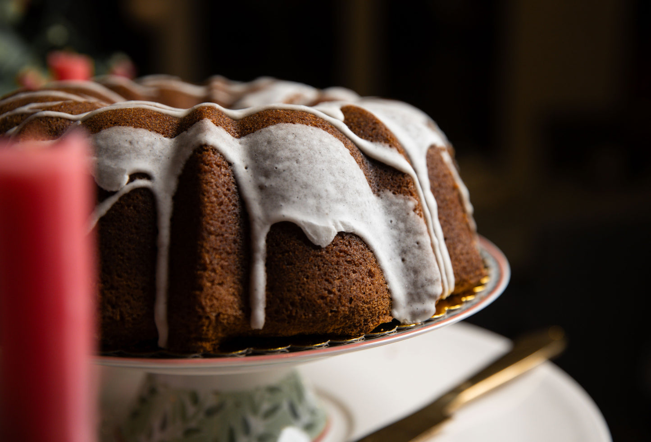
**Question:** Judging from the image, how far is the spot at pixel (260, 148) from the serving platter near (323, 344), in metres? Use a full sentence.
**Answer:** From the spot at pixel (260, 148) to the serving platter near (323, 344) it is 0.107 metres.

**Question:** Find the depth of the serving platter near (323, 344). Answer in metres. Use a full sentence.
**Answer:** The serving platter near (323, 344) has a depth from the camera of 0.438 metres.

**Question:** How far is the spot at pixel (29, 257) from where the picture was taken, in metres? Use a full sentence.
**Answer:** The depth of the spot at pixel (29, 257) is 0.268 metres.

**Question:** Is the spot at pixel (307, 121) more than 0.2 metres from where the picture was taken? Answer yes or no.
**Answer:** Yes.

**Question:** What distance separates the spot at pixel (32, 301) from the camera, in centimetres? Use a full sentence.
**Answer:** The spot at pixel (32, 301) appears at a camera distance of 27.0 centimetres.

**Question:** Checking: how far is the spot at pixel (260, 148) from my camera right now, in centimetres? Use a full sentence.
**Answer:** Measured from the camera, the spot at pixel (260, 148) is 44.6 centimetres away.

